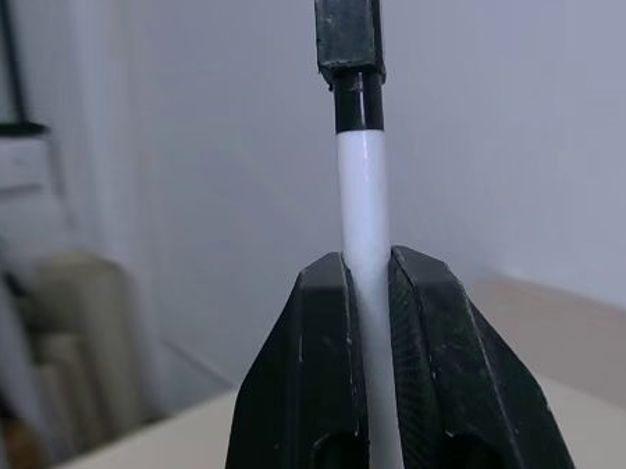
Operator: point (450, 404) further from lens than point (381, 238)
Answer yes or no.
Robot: No.
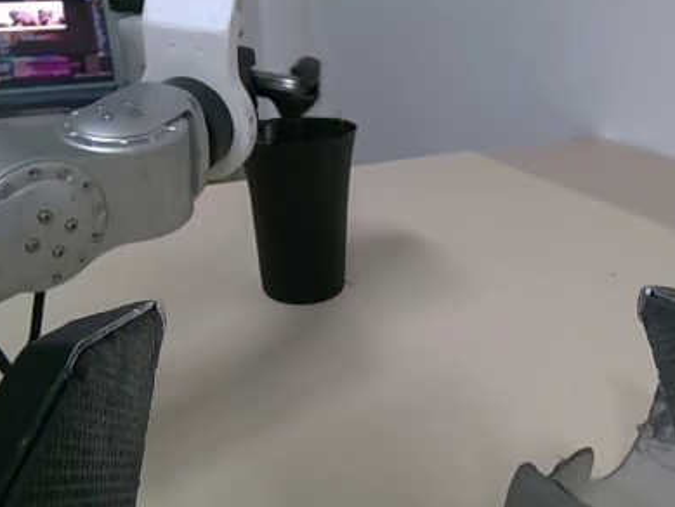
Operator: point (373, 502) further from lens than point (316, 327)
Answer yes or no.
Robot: No.
